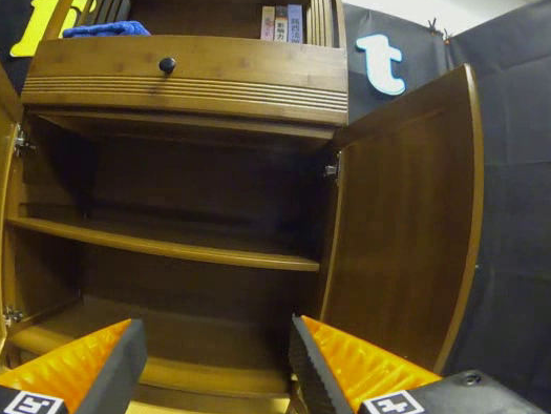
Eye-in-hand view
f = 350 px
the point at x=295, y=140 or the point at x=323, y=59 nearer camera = The point at x=323, y=59.
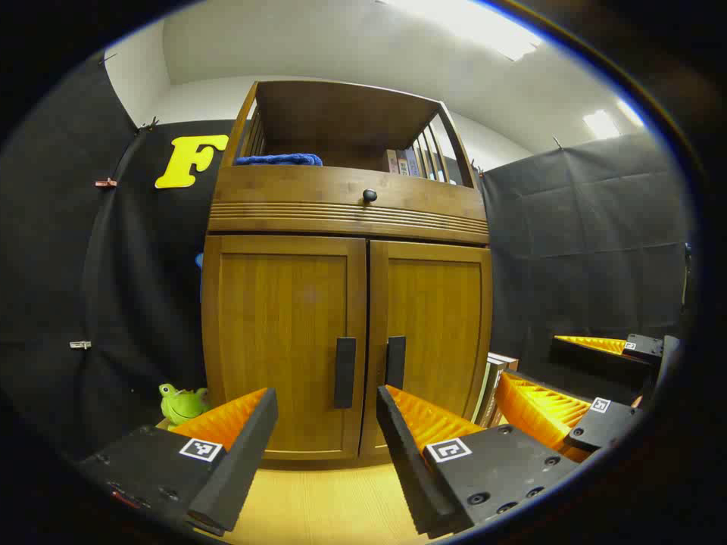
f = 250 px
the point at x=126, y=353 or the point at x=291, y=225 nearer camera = The point at x=291, y=225.
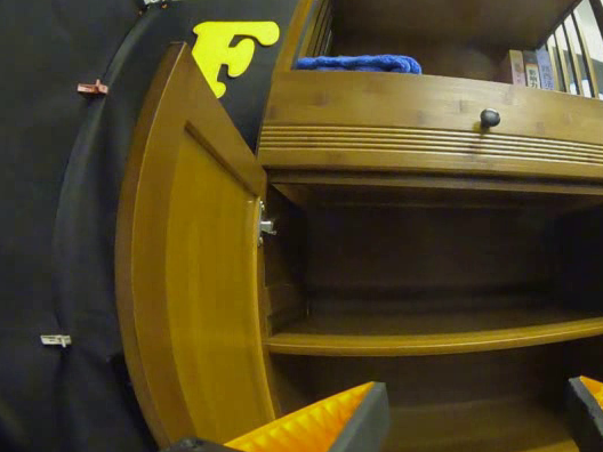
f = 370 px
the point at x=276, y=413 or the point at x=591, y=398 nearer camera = The point at x=591, y=398.
